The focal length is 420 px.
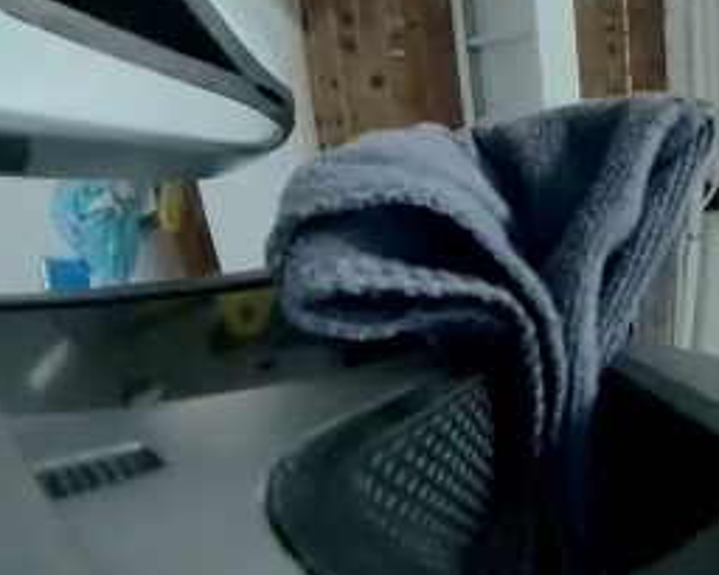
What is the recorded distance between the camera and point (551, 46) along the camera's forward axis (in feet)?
1.374

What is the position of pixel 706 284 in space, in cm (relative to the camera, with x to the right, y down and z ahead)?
(113.9, 7.7, 115.9)

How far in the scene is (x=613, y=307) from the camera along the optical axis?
0.075 meters

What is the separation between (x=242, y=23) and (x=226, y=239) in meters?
0.485

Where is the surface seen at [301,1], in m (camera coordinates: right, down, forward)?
(-0.201, -0.692, 0.972)

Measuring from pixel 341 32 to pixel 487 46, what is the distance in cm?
41.1

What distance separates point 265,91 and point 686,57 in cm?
138.4

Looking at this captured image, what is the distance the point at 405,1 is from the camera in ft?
3.121

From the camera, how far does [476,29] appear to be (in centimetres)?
88.3

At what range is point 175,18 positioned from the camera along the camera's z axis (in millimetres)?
92

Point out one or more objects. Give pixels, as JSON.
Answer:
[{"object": "cloth", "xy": [498, 225]}]

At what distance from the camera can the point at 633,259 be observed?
0.073 m

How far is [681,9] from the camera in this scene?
0.817 meters

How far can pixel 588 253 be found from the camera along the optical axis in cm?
7.3
